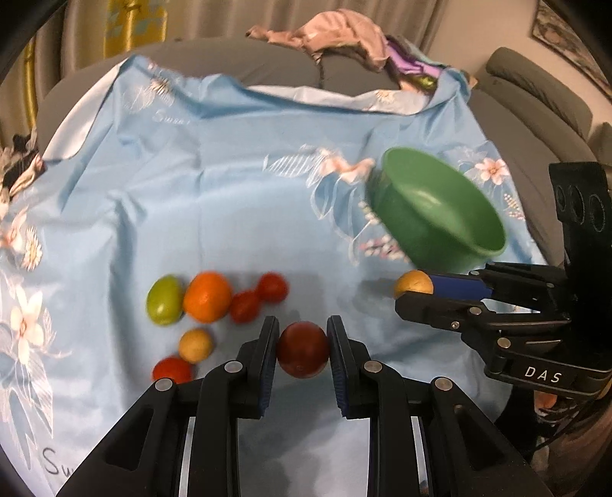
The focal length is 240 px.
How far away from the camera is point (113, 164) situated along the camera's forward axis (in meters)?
0.273

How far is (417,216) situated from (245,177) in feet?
0.683

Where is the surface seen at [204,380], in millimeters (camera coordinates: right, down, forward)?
(-34, 41, 68)

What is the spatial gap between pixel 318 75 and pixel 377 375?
2.183 ft

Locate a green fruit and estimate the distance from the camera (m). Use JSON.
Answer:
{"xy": [165, 300], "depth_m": 0.159}

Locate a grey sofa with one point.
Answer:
[536,91]

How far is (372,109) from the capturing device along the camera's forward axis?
0.521 m

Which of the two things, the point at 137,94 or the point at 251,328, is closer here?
the point at 251,328

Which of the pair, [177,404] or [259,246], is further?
[259,246]

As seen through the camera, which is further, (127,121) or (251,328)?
(127,121)

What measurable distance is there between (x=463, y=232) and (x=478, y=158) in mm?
442

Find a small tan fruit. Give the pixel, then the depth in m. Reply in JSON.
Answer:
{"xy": [195, 345], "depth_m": 0.152}

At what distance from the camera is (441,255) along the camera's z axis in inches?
8.78

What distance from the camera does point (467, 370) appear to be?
16.3 centimetres

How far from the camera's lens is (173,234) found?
22.7 cm

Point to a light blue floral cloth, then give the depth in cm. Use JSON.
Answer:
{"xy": [214, 183], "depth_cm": 26.5}

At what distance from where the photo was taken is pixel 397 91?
0.496m

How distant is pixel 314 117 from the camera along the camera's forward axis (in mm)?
486

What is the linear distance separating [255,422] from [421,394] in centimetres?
13.0

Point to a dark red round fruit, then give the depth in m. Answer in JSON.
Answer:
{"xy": [302, 353], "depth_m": 0.099}

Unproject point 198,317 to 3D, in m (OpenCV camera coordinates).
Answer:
(-0.079, 0.042, 0.161)

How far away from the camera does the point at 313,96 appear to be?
18.73 inches
